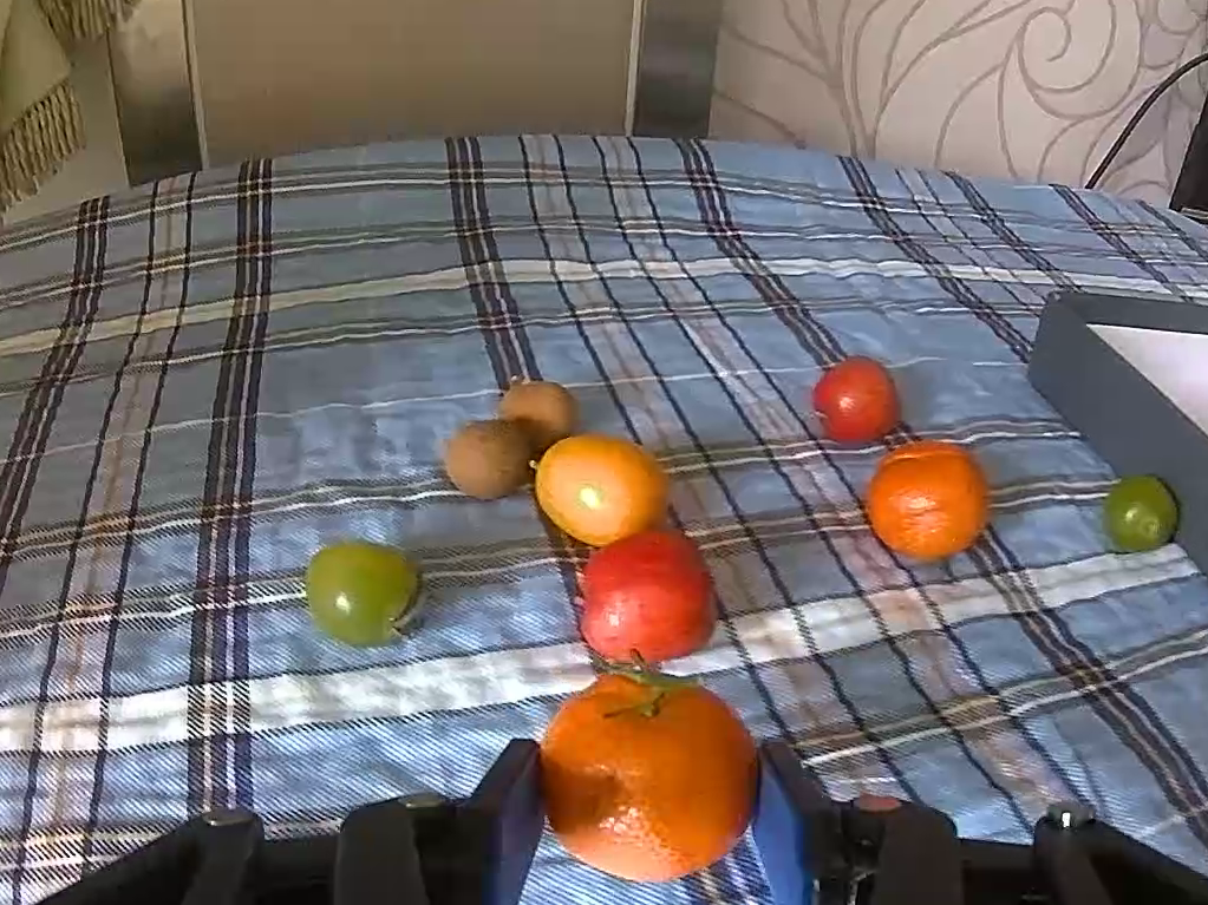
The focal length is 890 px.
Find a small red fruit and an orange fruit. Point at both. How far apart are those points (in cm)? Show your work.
Small red fruit: at (648, 607), depth ≈ 21.3 cm
Orange fruit: at (648, 766), depth ≈ 13.5 cm
Gap across the image ≈ 2.1 cm
Depth gap = 21.3 - 13.5 = 7.8 cm
Total distance = √(gap across the image² + depth gap²) = √(2.1² + 7.8²) = 8.1 cm
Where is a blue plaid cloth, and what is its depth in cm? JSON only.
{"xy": [45, 633], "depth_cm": 21.2}
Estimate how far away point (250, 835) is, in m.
0.09
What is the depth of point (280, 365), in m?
0.32
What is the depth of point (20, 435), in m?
0.27
